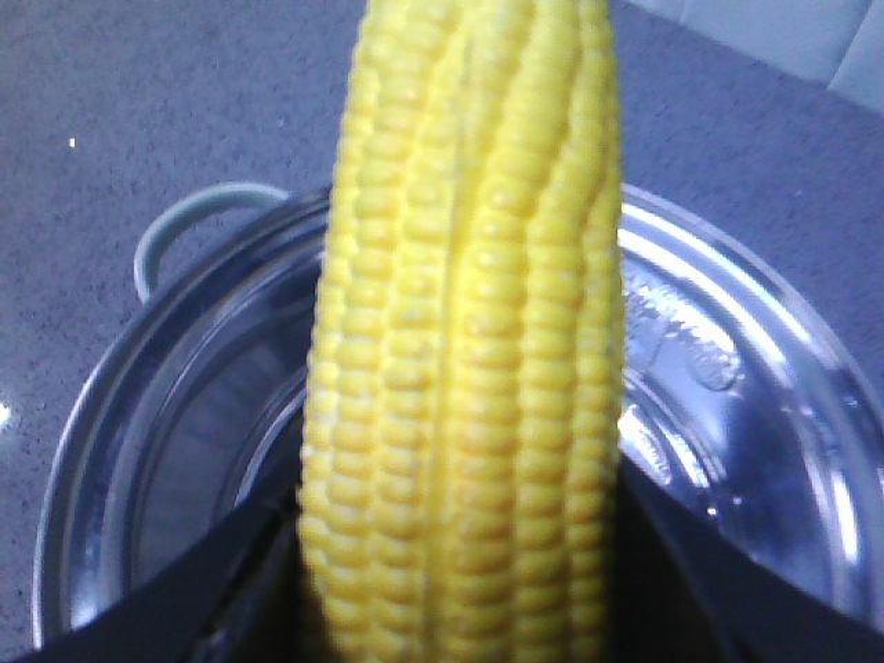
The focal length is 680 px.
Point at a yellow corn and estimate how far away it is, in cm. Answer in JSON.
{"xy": [462, 413], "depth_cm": 8.2}
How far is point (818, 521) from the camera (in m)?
0.195
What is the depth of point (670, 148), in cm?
43.7
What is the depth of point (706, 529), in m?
0.086
